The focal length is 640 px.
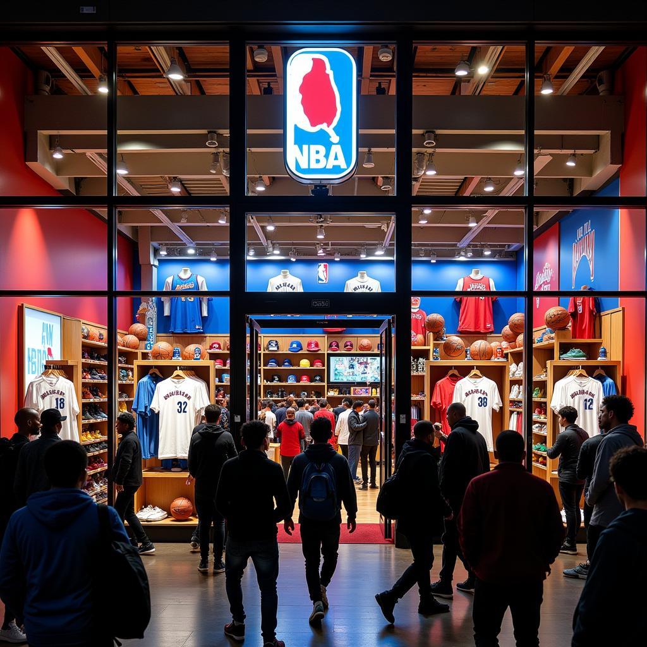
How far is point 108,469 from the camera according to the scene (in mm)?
6711

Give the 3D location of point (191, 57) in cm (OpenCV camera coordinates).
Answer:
(-157, -316, 759)

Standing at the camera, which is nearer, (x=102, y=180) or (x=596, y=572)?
(x=596, y=572)

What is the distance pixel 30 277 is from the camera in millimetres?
8633

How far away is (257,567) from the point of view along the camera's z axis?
13.9 feet

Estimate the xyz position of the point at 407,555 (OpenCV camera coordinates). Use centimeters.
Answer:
(88, 243, 668)

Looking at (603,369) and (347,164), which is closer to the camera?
(347,164)

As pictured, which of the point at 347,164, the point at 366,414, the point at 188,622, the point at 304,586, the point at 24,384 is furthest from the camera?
the point at 366,414

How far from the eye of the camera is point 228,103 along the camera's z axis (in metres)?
7.59

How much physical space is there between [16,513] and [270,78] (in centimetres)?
644

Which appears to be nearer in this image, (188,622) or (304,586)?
(188,622)

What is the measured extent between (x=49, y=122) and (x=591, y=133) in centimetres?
676

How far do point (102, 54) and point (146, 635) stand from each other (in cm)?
607

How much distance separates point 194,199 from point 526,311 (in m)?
3.73

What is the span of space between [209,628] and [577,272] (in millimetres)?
7702

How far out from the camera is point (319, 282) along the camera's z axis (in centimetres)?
892

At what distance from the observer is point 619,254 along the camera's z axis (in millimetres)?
8320

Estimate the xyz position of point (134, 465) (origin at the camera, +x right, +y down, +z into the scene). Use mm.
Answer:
(-1962, 1471, 6633)

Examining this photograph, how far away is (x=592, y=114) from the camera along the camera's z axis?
25.7ft

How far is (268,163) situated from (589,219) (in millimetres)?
4874

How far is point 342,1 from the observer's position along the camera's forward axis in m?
6.59

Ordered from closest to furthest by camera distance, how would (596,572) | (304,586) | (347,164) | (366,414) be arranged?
(596,572) < (304,586) < (347,164) < (366,414)

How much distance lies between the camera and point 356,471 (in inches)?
450
